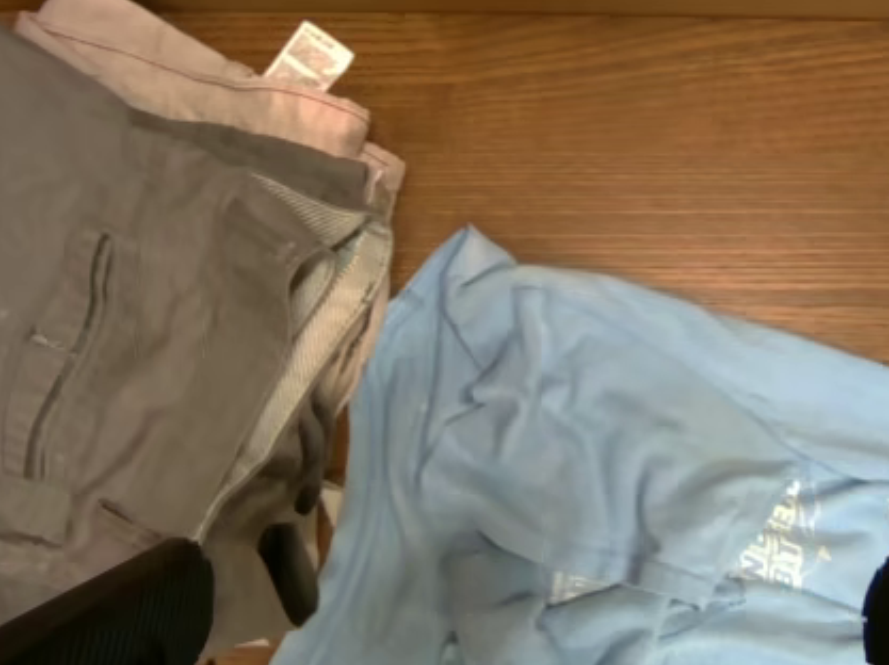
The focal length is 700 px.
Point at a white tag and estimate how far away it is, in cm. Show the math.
Pixel: (312, 62)
Edges: (284, 45), (334, 82)
Size in the image = √((334 - 284)² + (82 - 45)²) = 62 px
True size ≈ 3.8 cm
Distance = focal length × true size / size in the image = 700 × 3.8 / 62 = 42.9 cm
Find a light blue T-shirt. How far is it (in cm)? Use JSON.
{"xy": [649, 478], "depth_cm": 37.5}
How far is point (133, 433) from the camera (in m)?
0.309
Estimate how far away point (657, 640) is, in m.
0.365
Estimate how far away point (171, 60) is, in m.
0.387
